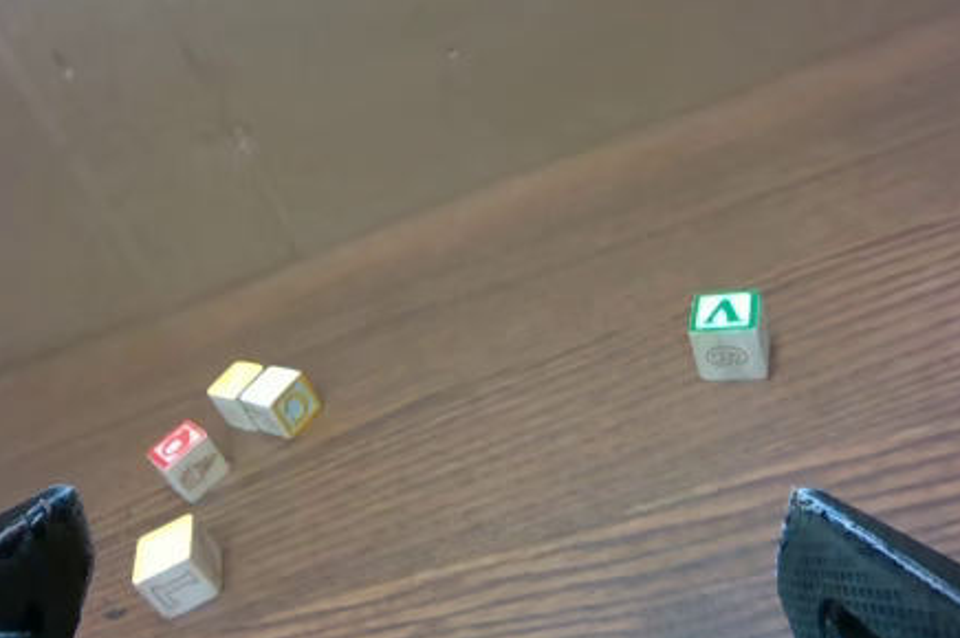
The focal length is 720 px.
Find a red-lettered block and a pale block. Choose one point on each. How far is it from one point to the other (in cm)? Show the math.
Red-lettered block: at (188, 458), depth ≈ 41.3 cm
Pale block: at (179, 553), depth ≈ 34.0 cm
Gap across the image ≈ 3.3 cm
Depth gap = 41.3 - 34.0 = 7.3 cm
Total distance = sqrt(gap across the image^2 + depth gap^2) = sqrt(3.3^2 + 7.3^2) = 8.0 cm
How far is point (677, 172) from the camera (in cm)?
52.4
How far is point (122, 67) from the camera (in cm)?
57.6
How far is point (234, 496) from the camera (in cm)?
41.0
